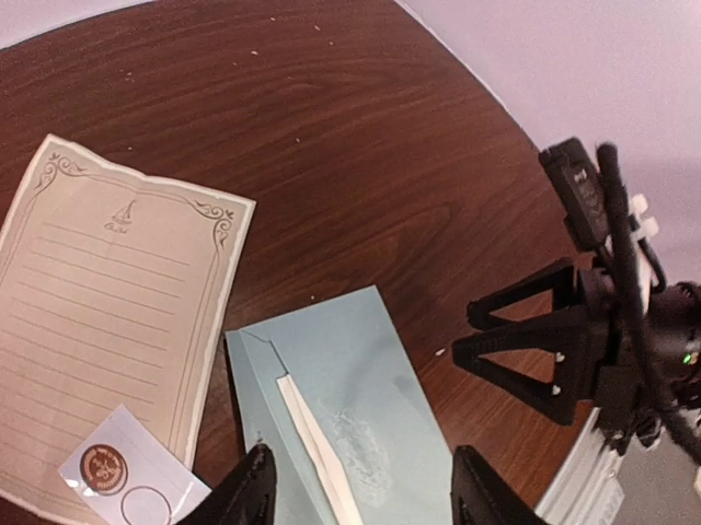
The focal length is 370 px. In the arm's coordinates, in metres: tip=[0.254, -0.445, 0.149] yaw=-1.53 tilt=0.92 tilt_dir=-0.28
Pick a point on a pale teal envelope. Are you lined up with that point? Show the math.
Pale teal envelope: pixel (340, 347)
Spot straight below the gripper: (276, 443)
Offset right in the picture ≈ 0.041 m
Offset up in the picture ≈ 0.069 m
Picture right, in the arm's axes = (cos(yaw), sin(yaw)) = (cos(-1.53), sin(-1.53)) = (0.041, -0.999)
Picture up, in the arm's axes = (-sin(yaw), cos(yaw)) = (0.999, 0.041)
Move = offset right · picture right + offset up · picture up = 0.041 · (0.041, -0.999) + 0.069 · (0.999, 0.041) = (0.071, -0.038) m
Goal = tip + move = (0.254, -0.445) + (0.071, -0.038) = (0.325, -0.483) m
Distance to move = √(0.071² + (-0.038)²) = 0.081 m
Lined up (within 0.02 m)? 0.081 ≥ 0.02, so no
